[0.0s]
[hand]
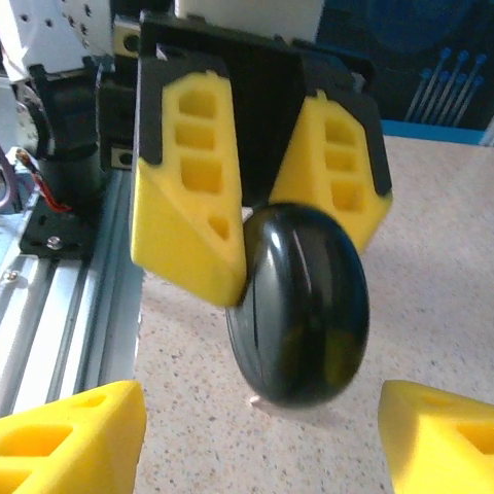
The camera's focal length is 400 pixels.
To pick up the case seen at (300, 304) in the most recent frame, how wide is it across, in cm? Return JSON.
{"value_cm": 3.0}
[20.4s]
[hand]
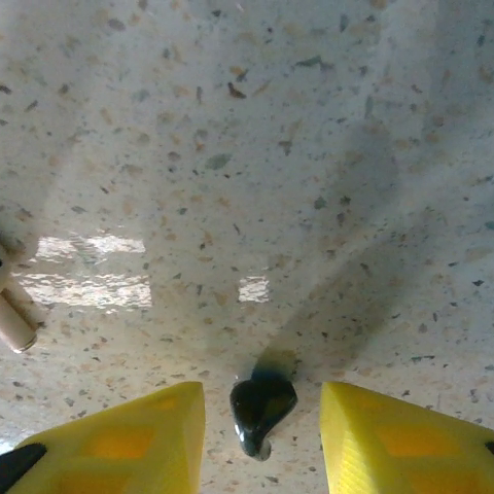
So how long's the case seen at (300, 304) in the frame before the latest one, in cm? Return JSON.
{"value_cm": 4.4}
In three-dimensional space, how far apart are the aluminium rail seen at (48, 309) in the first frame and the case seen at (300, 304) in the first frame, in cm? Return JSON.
{"value_cm": 34.2}
